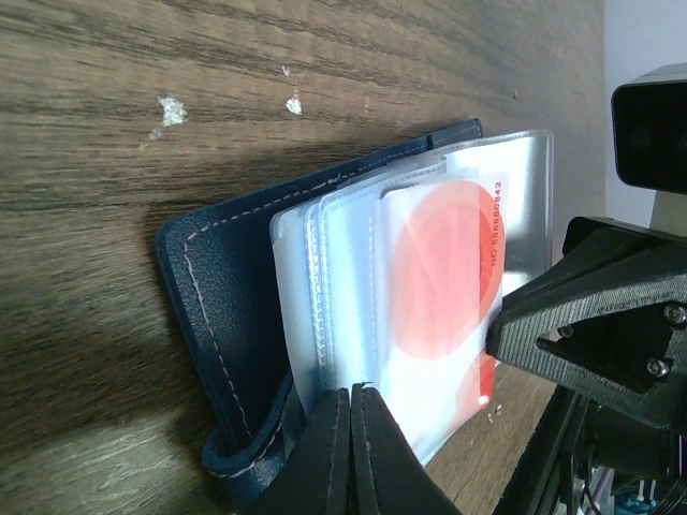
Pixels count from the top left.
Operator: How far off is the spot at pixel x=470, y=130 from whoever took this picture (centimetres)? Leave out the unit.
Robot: 18.7
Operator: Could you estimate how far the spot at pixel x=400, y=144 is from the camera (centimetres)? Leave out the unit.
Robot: 13.6
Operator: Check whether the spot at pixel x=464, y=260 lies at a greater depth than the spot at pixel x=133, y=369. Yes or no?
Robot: yes
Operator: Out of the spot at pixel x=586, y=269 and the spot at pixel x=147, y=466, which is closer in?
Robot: spot at pixel x=147, y=466
